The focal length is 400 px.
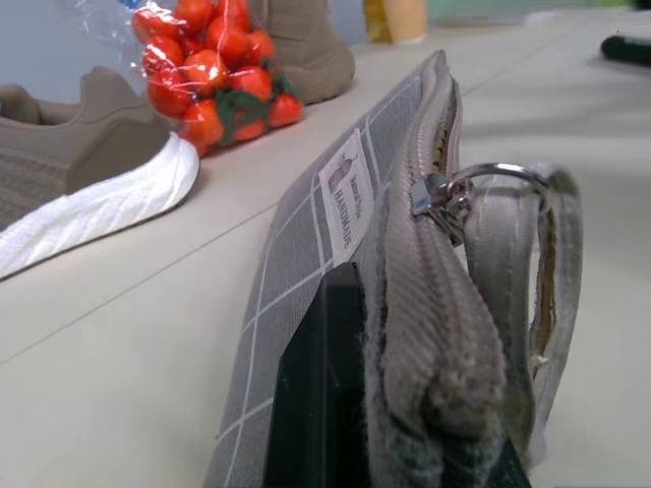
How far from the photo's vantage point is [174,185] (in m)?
0.313

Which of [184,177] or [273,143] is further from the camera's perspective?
[273,143]

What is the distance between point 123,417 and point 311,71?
1.303ft

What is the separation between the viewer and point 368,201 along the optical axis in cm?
12.2

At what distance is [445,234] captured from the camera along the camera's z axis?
0.219ft

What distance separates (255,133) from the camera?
0.404 meters

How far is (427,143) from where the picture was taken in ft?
0.292

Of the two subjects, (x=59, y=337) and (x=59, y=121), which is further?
(x=59, y=121)

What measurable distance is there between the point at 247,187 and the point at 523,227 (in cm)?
27.7

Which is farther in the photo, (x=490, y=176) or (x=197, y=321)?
(x=197, y=321)

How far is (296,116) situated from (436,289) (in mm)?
387

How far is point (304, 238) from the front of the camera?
145mm

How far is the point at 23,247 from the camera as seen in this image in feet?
0.941

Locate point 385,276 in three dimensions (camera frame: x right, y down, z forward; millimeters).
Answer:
(10, 5, 67)

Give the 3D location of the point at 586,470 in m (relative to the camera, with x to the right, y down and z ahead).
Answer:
(0.065, 0.056, 0.098)

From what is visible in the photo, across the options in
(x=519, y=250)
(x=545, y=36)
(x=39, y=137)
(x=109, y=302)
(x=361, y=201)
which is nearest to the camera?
(x=519, y=250)

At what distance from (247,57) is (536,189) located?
0.376 metres

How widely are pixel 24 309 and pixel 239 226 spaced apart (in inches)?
5.63

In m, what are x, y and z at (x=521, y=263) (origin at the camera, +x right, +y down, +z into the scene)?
(0.031, 0.003, 0.064)

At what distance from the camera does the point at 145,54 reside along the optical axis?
36.2cm

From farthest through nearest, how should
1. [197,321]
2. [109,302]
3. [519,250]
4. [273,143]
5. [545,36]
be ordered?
[545,36] > [273,143] > [109,302] > [197,321] > [519,250]

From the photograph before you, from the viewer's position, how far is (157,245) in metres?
0.277

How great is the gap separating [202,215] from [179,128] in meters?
0.124
